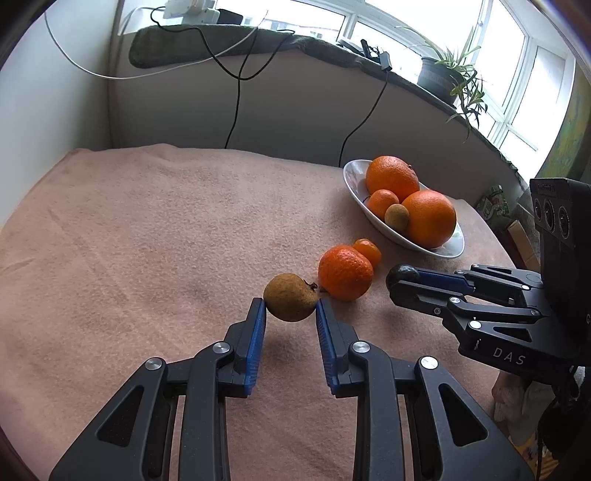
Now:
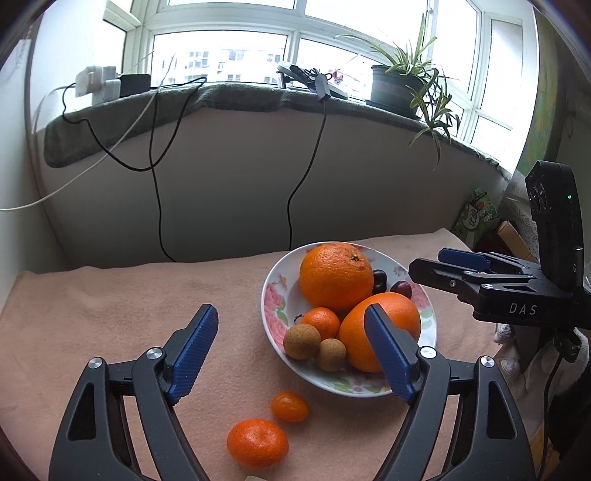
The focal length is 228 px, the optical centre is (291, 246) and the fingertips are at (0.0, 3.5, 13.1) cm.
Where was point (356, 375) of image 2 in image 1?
[412, 241]
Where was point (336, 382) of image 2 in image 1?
[401, 237]
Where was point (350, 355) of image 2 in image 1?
[410, 222]
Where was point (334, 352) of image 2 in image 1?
[402, 211]
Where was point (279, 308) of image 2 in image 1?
[354, 187]
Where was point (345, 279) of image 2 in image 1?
[405, 175]
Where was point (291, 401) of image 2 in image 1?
[370, 244]
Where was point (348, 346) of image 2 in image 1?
[409, 213]
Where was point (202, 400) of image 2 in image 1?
[289, 238]
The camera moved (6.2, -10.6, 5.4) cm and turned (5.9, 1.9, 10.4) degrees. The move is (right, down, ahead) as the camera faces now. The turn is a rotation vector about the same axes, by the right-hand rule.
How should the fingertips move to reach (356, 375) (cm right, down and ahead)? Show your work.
Same point in image 1: (412, 241)
Lens distortion: too large to triangulate
Estimated depth ≈ 15.5 cm
Right of the camera ≈ 5.2 cm
Down from the camera ≈ 10.3 cm
From the fingertips = (right, down, depth) - fingertips = (5.2, 10.3, 15.5) - (0.0, 3.5, 13.1) = (5.2, 6.8, 2.4) cm
Between the fingers? no
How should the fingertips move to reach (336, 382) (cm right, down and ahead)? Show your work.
Same point in image 1: (401, 237)
Lens distortion: too large to triangulate
Estimated depth ≈ 14.4 cm
Right of the camera ≈ 3.4 cm
Down from the camera ≈ 10.0 cm
From the fingertips = (right, down, depth) - fingertips = (3.4, 10.0, 14.4) - (0.0, 3.5, 13.1) = (3.4, 6.5, 1.3) cm
Between the fingers? no
